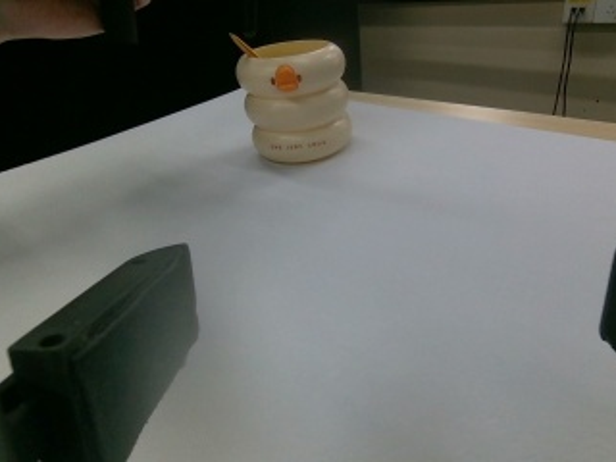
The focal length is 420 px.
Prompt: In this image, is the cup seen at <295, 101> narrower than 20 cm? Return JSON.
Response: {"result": true}

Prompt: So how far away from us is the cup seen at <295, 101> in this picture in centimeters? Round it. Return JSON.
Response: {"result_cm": 37}

